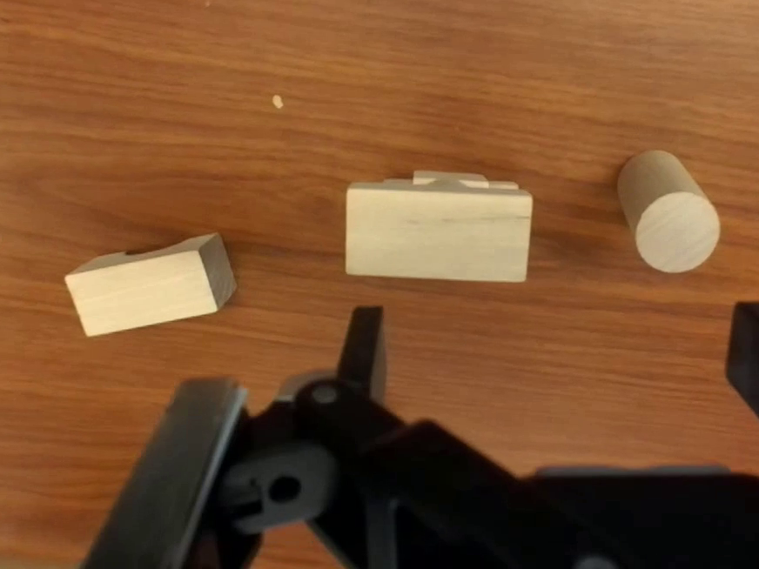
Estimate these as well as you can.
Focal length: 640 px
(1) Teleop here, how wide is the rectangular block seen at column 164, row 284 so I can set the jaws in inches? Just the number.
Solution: 1.3
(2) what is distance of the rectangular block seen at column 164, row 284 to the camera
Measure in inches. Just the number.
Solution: 11.1
